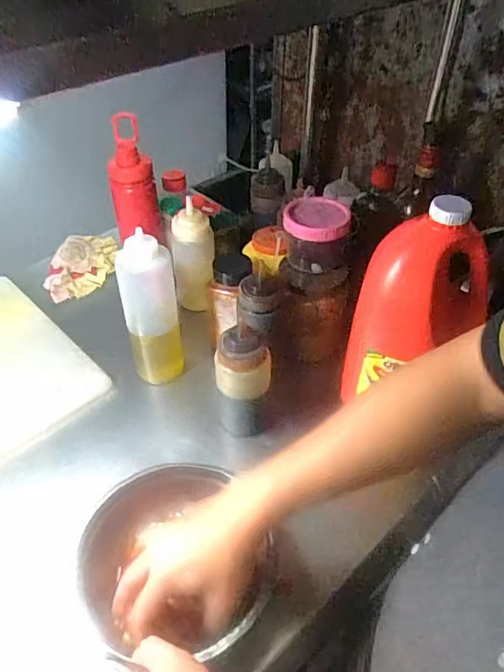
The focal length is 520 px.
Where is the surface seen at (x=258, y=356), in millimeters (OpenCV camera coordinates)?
(7, 23, 601)

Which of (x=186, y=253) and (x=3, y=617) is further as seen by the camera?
(x=186, y=253)

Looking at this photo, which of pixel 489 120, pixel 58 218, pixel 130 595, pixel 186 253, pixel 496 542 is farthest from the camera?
pixel 58 218

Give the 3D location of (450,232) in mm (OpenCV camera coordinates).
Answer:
(203, -106, 538)

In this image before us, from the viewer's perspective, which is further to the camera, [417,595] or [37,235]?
[37,235]

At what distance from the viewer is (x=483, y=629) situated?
273mm

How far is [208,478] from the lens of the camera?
1.933 feet

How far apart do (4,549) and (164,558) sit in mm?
213

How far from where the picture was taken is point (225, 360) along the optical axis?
611mm

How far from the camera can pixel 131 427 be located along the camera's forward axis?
2.319ft

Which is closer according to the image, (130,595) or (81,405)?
(130,595)

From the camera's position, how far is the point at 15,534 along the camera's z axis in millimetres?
587

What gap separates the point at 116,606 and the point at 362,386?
14.25 inches

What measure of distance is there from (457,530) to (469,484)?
3.1cm

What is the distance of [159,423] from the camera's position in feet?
2.351

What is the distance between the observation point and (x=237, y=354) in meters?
0.602

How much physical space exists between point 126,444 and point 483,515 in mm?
483

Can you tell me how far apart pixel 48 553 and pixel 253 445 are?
0.267 metres

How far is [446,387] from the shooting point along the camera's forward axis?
1.292ft

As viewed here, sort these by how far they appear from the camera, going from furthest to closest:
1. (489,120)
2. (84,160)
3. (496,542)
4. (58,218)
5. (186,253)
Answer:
(58,218)
(84,160)
(186,253)
(489,120)
(496,542)

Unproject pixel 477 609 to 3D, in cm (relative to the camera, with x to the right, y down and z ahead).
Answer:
(12.2, 14.8, 28.3)

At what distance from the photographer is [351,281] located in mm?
702

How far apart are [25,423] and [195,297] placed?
32.6 cm
